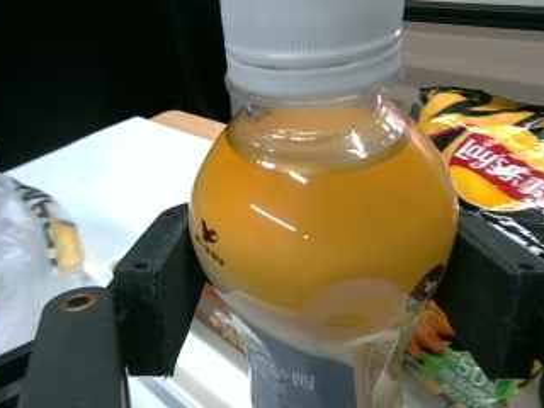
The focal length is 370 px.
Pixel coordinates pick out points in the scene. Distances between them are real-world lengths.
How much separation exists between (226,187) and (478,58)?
1.393 metres

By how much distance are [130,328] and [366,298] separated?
45 mm

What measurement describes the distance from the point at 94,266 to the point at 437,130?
1.129 feet

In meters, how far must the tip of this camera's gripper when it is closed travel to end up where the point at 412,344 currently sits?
0.165

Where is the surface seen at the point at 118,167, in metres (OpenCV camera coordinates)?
(-0.225, -0.054, 0.546)

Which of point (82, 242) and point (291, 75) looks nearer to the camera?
point (291, 75)

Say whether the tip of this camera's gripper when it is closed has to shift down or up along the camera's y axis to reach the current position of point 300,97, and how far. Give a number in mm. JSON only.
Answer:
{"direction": "up", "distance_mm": 24}

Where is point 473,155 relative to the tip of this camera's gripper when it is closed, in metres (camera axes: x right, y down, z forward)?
(0.113, -0.037, 0.113)

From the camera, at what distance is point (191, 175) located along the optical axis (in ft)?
1.682

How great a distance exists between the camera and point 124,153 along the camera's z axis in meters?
0.577

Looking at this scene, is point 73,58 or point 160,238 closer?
point 160,238

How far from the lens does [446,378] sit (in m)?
0.217

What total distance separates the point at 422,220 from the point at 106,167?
55.5 cm

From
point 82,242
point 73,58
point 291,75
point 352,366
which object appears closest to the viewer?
point 291,75

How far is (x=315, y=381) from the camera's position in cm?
8.3

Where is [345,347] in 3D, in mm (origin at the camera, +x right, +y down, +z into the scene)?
(15, 29, 74)

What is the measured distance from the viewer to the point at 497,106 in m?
0.243

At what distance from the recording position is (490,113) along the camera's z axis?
0.238 m

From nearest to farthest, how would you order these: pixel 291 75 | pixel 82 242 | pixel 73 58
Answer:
1. pixel 291 75
2. pixel 82 242
3. pixel 73 58

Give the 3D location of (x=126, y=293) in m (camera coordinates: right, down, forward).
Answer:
(-0.028, 0.017, 0.071)

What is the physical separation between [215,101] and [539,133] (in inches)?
62.17

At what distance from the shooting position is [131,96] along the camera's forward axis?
1491 millimetres

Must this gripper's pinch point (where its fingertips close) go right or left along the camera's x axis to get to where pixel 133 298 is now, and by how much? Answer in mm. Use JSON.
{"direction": "left", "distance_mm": 38}

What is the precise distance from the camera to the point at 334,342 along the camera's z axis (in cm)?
7.2

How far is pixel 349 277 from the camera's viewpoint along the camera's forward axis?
2.48 inches

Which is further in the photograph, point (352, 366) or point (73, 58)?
point (73, 58)

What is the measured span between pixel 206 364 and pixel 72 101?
132.8 cm
